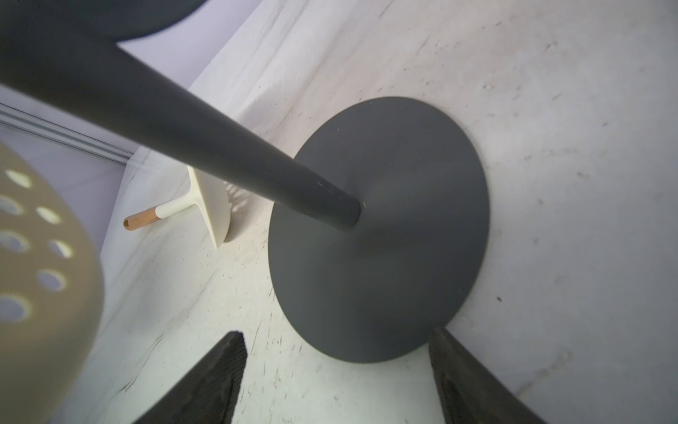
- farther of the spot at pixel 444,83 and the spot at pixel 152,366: the spot at pixel 152,366
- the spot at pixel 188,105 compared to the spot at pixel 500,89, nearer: the spot at pixel 188,105
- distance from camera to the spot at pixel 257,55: 0.29 metres
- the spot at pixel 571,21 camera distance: 0.10 metres
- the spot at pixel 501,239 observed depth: 0.10 metres
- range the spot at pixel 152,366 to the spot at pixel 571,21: 0.40 metres
